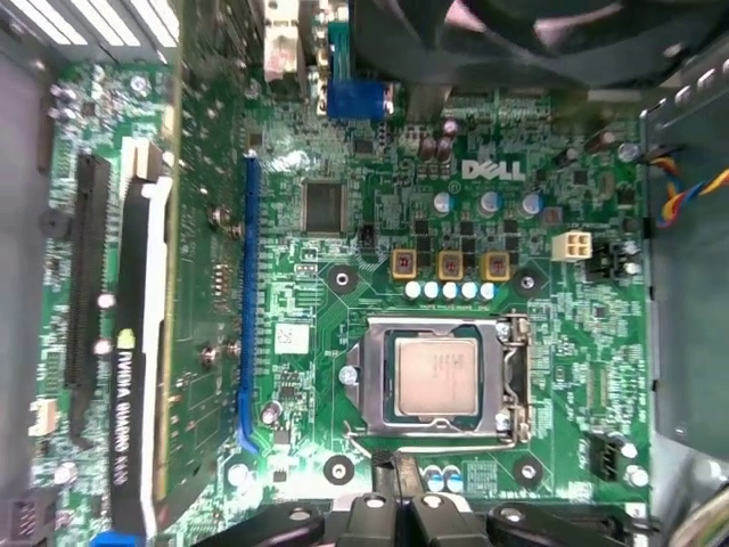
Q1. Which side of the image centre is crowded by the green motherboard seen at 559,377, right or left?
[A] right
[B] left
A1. A

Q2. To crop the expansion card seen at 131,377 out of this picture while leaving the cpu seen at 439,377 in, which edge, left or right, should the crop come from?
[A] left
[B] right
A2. A

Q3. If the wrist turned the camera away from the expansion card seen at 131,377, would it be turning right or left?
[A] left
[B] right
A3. B

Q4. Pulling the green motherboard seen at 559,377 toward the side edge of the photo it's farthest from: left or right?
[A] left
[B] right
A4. A

